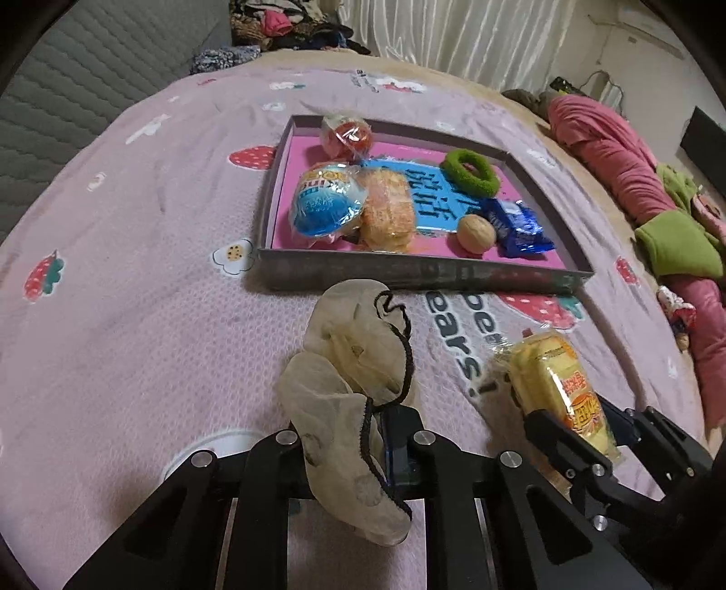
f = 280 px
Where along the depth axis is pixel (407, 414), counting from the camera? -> 0.092 metres
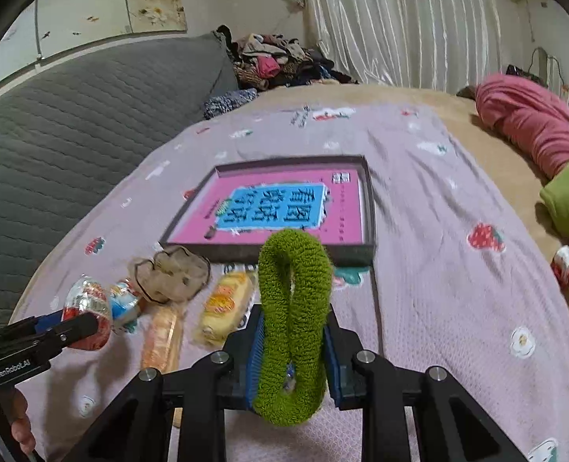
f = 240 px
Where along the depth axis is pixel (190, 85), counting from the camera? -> 1.063 metres
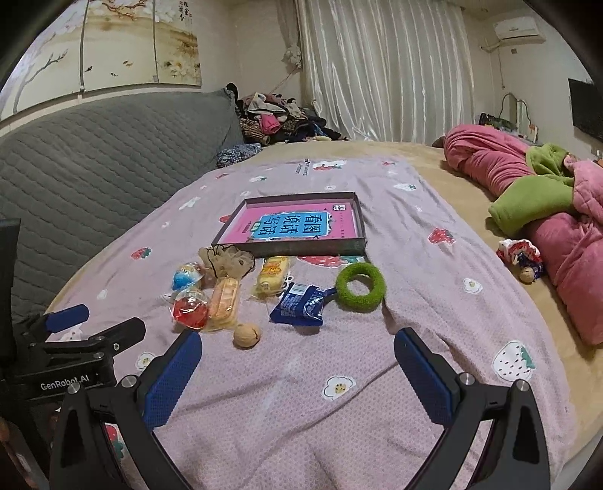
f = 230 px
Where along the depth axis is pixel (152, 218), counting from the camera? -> 0.653 metres
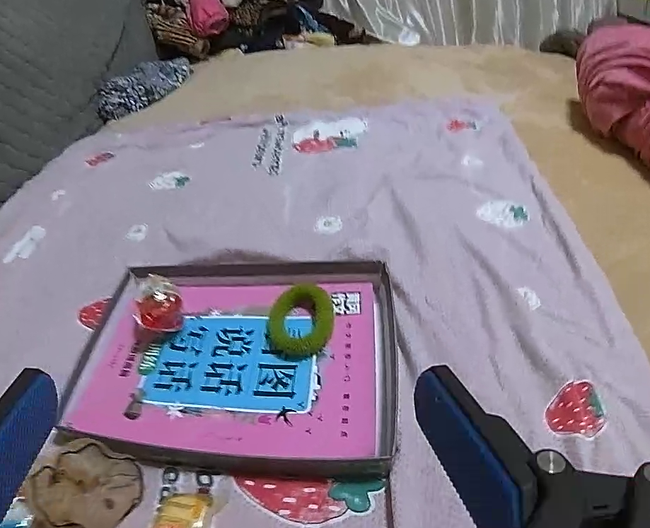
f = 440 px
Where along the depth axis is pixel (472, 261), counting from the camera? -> 0.490 metres
